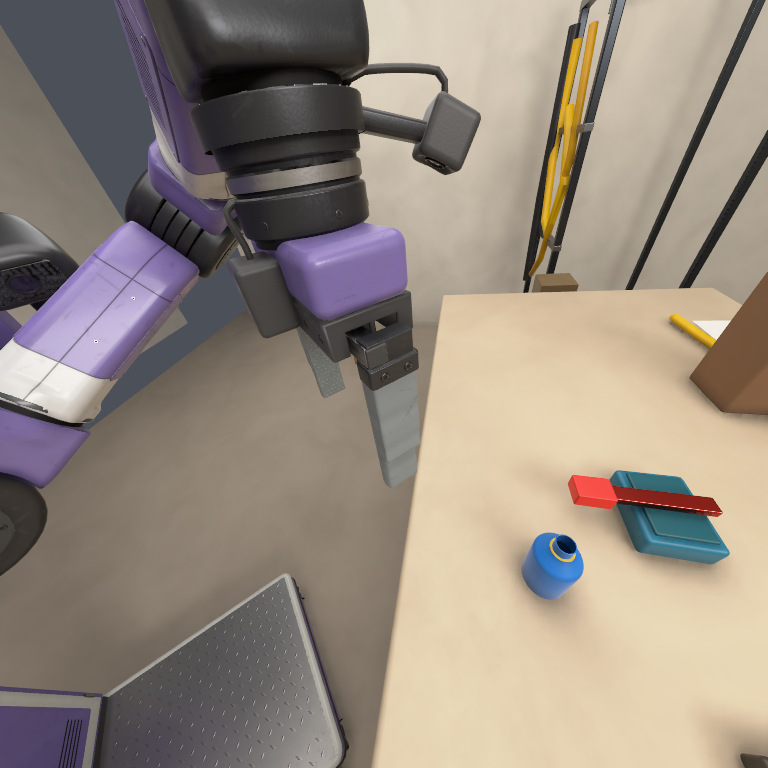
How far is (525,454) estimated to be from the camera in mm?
651

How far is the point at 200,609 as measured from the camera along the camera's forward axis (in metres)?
1.171

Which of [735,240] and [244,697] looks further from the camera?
[735,240]

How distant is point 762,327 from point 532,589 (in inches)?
29.13

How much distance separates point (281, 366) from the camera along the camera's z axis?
2554mm

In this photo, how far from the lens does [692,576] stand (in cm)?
44.5

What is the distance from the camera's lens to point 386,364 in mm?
124

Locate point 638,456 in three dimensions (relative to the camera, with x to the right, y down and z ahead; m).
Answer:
(0.565, 0.161, 0.613)

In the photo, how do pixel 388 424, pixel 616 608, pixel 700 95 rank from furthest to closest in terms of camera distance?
pixel 700 95 → pixel 616 608 → pixel 388 424

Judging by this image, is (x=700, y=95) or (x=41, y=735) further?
(x=700, y=95)

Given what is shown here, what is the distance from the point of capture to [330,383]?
0.271 metres

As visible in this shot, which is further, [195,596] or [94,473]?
[94,473]

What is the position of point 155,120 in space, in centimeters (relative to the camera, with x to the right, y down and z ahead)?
(-18.0, -20.8, 21.8)

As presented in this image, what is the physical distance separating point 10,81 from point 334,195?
13.662 ft

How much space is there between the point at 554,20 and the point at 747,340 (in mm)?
2051

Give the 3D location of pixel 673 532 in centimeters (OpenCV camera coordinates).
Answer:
(46.7, 23.9, 44.5)

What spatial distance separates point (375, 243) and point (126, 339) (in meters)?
0.334

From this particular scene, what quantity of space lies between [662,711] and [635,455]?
0.424 meters

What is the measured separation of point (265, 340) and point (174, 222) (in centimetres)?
289.6

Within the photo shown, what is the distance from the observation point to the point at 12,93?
84.38 inches

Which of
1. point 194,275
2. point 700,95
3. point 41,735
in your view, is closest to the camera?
point 194,275

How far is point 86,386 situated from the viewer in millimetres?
285

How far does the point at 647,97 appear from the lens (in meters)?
1.582
